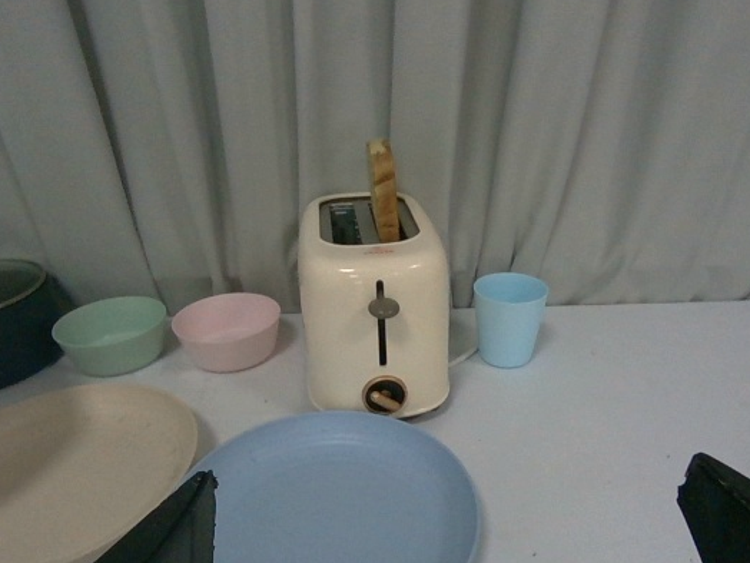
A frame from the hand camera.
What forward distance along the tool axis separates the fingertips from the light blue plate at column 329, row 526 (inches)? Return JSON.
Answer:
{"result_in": 8.9}
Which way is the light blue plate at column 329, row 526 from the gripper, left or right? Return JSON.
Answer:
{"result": "left"}
